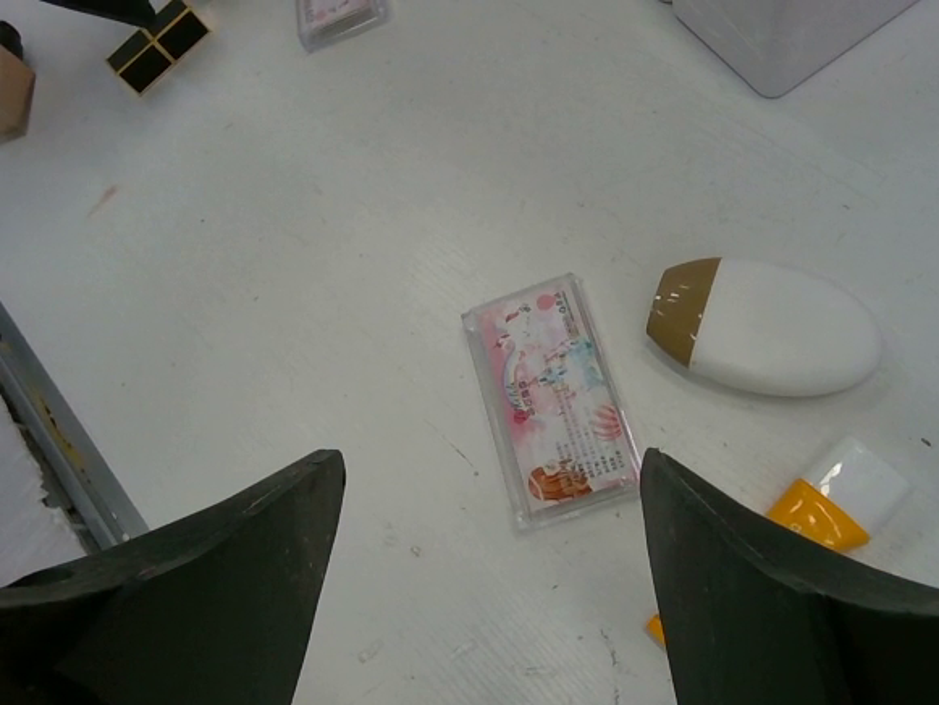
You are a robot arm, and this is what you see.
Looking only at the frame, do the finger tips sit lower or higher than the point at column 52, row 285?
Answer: lower
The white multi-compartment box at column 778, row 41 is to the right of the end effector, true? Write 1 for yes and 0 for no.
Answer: 1
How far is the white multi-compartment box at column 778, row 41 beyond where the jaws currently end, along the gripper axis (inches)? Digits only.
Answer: 9.4
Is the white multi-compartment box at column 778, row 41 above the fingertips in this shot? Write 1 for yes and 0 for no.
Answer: 1
